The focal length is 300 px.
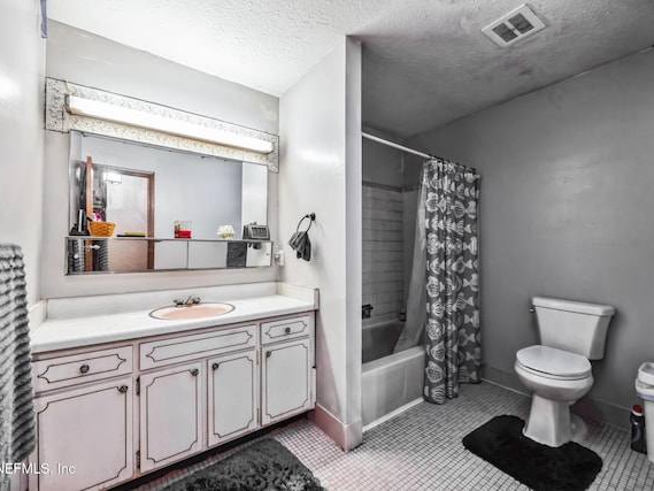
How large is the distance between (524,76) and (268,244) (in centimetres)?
232

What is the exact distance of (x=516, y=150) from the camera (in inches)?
101

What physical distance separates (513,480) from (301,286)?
1.57 meters

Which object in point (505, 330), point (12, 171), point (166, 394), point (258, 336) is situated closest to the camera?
point (12, 171)

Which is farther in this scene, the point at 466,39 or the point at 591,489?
the point at 466,39

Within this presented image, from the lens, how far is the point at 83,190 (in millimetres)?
1697

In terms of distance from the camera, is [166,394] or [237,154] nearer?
[166,394]

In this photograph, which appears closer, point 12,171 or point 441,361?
point 12,171

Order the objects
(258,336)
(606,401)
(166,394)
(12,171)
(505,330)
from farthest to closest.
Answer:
(505,330) > (606,401) > (258,336) > (166,394) > (12,171)

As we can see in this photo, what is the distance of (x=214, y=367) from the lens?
160 centimetres

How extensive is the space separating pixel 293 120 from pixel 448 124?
1.68 metres

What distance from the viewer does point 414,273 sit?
2.62 metres

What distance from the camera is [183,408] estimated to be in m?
1.51

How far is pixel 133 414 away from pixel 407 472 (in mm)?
1430

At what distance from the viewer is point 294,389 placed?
1.91 m

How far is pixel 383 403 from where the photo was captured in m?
2.12

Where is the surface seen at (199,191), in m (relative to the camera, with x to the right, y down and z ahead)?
(-0.91, -0.38, 2.09)

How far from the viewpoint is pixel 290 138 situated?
92.1 inches

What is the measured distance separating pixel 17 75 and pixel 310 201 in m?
1.54

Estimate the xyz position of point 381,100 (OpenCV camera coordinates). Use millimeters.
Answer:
(469, -1273, 2649)

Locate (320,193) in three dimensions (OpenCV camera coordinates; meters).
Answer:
(-0.05, -0.35, 2.01)

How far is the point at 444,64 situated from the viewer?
7.08ft

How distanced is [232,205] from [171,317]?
2.92 feet
